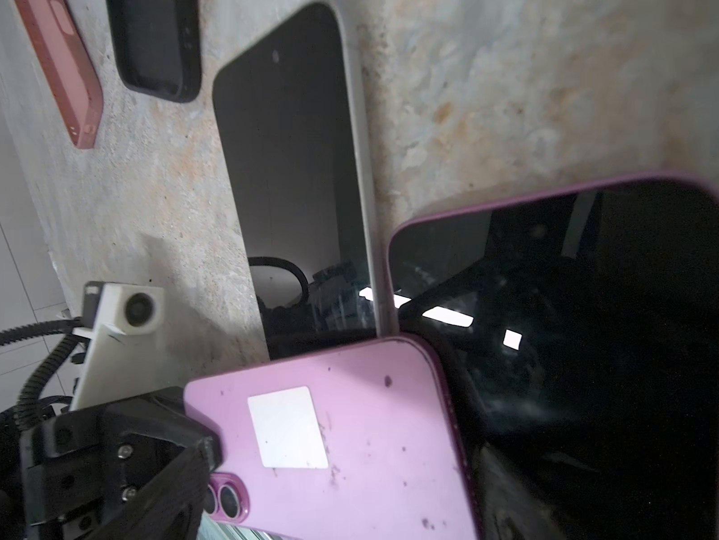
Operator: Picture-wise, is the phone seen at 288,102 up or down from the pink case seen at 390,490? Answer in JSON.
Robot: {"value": "up"}
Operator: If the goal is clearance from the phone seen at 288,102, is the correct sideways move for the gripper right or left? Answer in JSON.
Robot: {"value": "right"}
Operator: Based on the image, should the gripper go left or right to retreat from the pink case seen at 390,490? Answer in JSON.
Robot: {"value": "left"}
